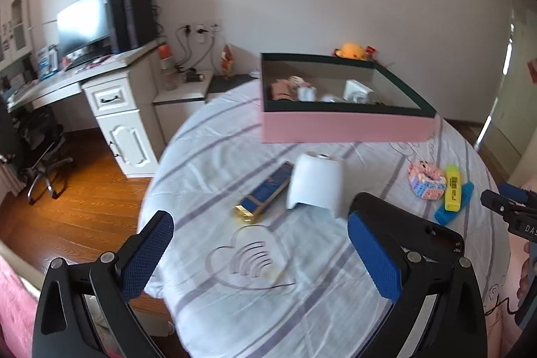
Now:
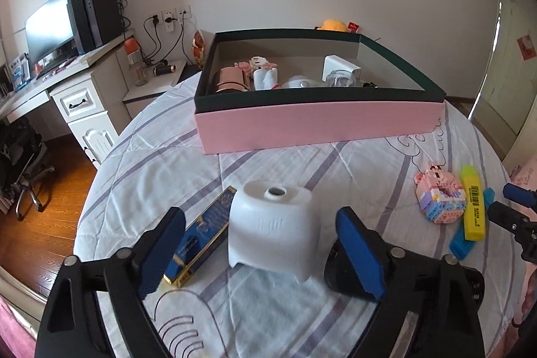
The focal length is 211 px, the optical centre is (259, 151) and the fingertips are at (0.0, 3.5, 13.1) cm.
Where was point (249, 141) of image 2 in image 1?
[295, 136]
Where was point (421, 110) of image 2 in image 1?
[417, 123]
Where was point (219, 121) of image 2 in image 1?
[278, 119]
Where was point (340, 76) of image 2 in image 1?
[358, 96]
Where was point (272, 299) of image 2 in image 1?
[317, 229]
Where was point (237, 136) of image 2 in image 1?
[287, 132]
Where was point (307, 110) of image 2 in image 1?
[336, 117]
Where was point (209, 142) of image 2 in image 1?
[267, 133]
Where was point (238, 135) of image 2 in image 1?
[288, 131]
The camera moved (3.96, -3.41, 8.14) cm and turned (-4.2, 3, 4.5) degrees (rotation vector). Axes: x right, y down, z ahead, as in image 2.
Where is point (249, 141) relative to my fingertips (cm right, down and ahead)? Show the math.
In image 1: (295, 136)
Lens distortion: small
Without the rotation = (295, 136) rotated by (4.2, -3, -4.5) degrees = (282, 118)
Shift in x = 282 - 249 = 33 px
Pixels from centre = 282 - 259 = 23 px
Depth = (focal length * move right - pixels from centre * move ahead) / shift = (211 * 3.96 - 23 * 8.14) / 33 = (835.56 - 187.22) / 33 = 648.34 / 33 = 19.6 cm
Right of the camera = (x - centre x) * depth / focal length = (249 - 259) * 19.6 / 211 = -0.9 cm
Down from the camera = (y - centre y) * depth / focal length = (141 - 151) * 19.6 / 211 = -0.9 cm
From the fingertips = (right, down, depth) - fingertips = (-0.9, -0.9, 19.6) - (0.0, 3.5, 13.1) = (-0.9, -4.4, 6.5) cm
Would the fingertips close on that exact spot? no
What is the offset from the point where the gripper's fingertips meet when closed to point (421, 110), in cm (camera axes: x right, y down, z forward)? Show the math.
In image 1: (417, 123)
Lens distortion: too large to triangulate
Depth by eye ≈ 18.3 cm
Right of the camera ≈ 18.3 cm
Down from the camera ≈ -4.6 cm
From the fingertips = (right, down, depth) - fingertips = (18.3, -4.6, 18.3) - (0.0, 3.5, 13.1) = (18.3, -8.1, 5.2) cm
Would the fingertips close on that exact spot? no
